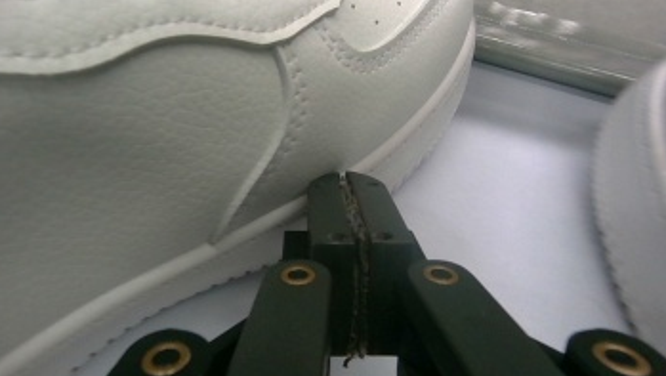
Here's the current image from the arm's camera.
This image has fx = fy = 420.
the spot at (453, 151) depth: 15.5 centimetres
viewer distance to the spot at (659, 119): 11.9 centimetres
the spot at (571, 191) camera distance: 14.7 centimetres
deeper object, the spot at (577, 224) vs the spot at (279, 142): the spot at (577, 224)
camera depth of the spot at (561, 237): 13.6 centimetres
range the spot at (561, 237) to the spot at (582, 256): 0.8 centimetres
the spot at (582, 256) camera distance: 13.2 centimetres
